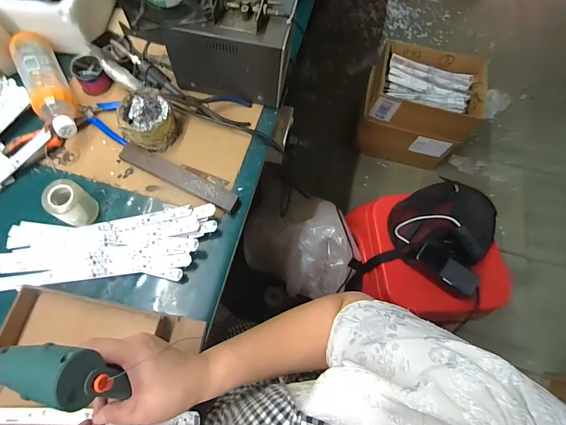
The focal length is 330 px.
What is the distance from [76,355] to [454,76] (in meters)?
1.352

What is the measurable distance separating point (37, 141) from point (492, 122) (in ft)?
5.575

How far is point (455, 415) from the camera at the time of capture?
19.2 centimetres

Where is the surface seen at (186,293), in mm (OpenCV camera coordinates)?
(-141, 117, 458)

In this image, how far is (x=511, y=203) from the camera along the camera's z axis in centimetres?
137.0

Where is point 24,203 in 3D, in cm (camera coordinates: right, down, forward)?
(-42.3, -1.5, 49.0)

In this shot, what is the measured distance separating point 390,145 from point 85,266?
1151 millimetres

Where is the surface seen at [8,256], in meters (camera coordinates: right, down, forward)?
(-0.409, 0.066, 0.444)

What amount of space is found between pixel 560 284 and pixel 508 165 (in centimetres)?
49.1

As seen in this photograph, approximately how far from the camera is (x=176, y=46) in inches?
19.51

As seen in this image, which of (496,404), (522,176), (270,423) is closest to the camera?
(496,404)

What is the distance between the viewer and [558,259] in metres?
1.283

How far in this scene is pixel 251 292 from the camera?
1034 mm

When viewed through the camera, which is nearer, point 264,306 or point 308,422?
point 308,422

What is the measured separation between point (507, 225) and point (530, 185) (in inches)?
7.05

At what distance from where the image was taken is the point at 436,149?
122.3cm

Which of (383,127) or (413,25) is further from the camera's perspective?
(413,25)

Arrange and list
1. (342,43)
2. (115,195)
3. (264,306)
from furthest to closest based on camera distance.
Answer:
(342,43) > (264,306) > (115,195)

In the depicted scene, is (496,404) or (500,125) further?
(500,125)

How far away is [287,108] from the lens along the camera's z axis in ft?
2.105

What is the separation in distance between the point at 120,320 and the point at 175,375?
17.9 cm

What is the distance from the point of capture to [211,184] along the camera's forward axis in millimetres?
510

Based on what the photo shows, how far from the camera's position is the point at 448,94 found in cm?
119.6
